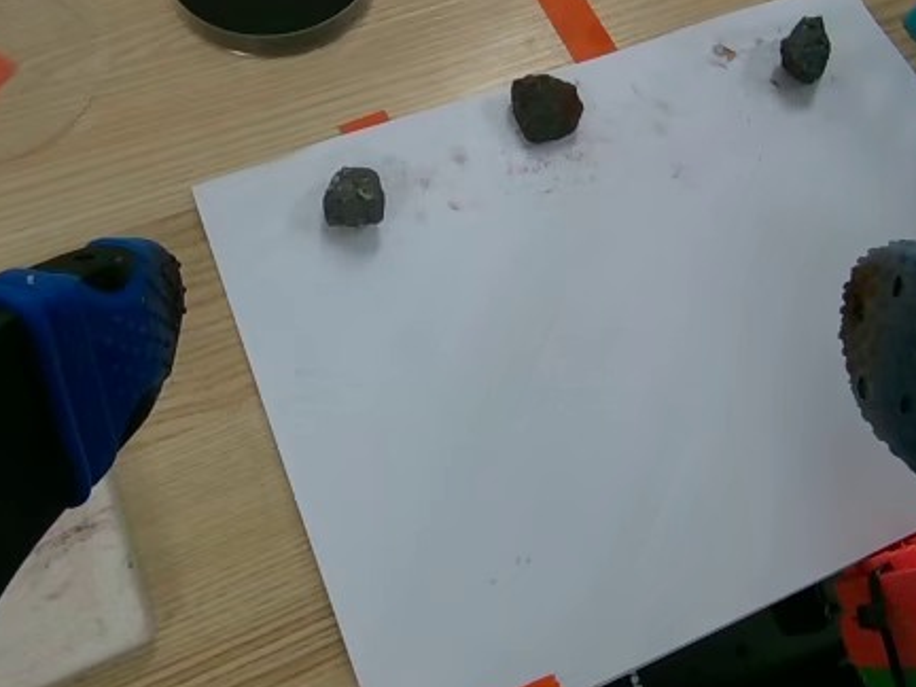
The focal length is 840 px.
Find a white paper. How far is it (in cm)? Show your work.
Pixel: (603, 391)
Edge pixels: (573, 66), (760, 607)
Size in pixels = √((760 - 573)² + (607 - 66)²) = 572 px
Physical size ≈ 21.3 cm
Depth = focal length · physical size / size in pixels = 840 · 21.3 / 572 = 31.3 cm
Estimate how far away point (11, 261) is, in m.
0.298
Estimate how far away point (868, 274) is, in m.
0.101
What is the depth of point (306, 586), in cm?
25.4
